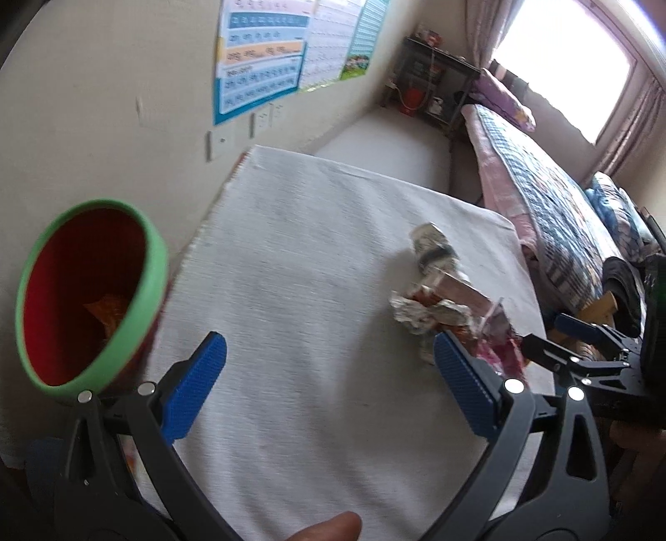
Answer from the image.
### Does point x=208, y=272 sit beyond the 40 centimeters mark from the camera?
no

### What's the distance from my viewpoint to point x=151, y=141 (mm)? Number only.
360

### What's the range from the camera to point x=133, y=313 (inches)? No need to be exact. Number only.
6

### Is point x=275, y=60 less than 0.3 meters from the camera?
no

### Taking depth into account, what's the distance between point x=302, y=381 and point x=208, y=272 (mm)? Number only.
141

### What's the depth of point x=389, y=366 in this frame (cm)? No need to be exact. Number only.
23

